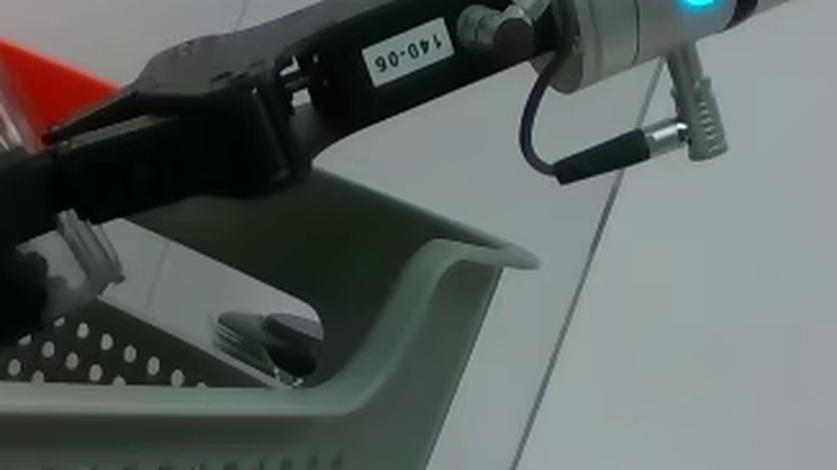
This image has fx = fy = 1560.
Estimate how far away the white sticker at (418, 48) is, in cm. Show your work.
Actual size ≈ 2.2 cm
Endpoints: (368, 69), (447, 36)
Size in the image = √((447 − 368)² + (69 − 36)²) = 86 px
Depth = focal length × actual size / size in the image = 1560 × 2.2 / 86 = 39.9 cm
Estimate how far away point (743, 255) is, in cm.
93.9
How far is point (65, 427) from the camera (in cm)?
26.2
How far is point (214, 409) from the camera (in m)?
0.283
